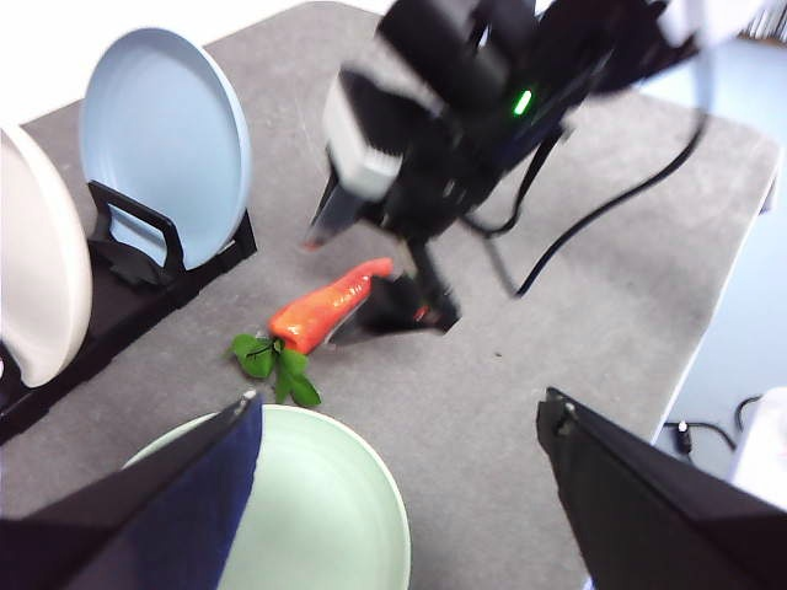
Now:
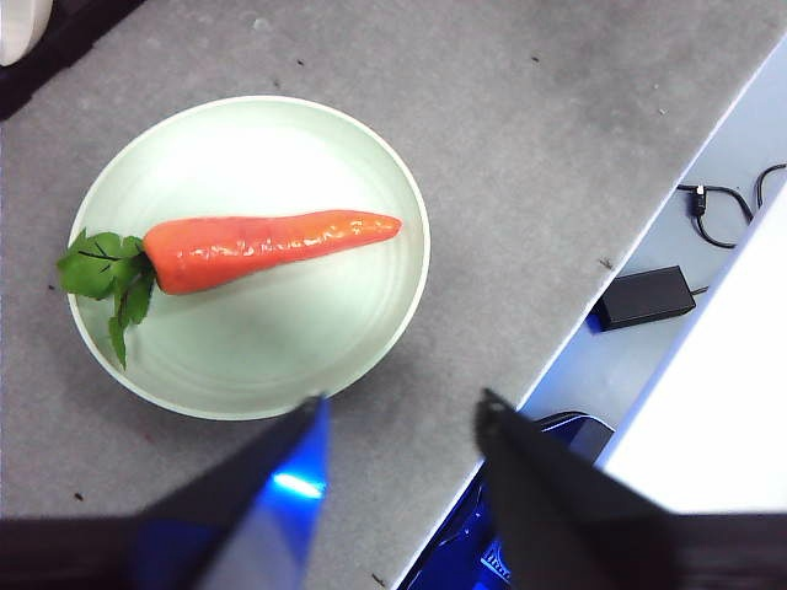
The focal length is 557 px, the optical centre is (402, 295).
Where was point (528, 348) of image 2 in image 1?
out of view
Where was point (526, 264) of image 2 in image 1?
[510, 564]
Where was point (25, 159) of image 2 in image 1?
[34, 470]
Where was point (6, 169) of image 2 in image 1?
[15, 481]
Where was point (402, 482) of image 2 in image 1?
out of view
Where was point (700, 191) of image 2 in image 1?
[682, 427]
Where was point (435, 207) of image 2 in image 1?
[418, 503]
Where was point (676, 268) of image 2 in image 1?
hidden
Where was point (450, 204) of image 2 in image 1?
[432, 500]
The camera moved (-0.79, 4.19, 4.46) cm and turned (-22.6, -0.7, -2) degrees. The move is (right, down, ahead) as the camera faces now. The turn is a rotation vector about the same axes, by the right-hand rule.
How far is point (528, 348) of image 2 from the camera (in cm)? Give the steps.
Match in image 1: out of view, so can't triangulate
Depth by eye: about 32.4 cm
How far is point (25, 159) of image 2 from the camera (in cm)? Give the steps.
Match in image 1: (34, 470)
Lens distortion: small
Corrected for the turn = (34, 470) rotated by (22.6, 0.7, 2) degrees = (56, 232)
Disparity in y = 232 - 159 = 73 px
Pixels from centre = 232 - 295 = -63 px
Depth = (focal length * move down - pixels from centre * move ahead) / disparity = (557 * 4.19 - (-63) * 4.46) / 73 = (2333.83 - (-280.98)) / 73 = 2614.81 / 73 = 35.8 cm
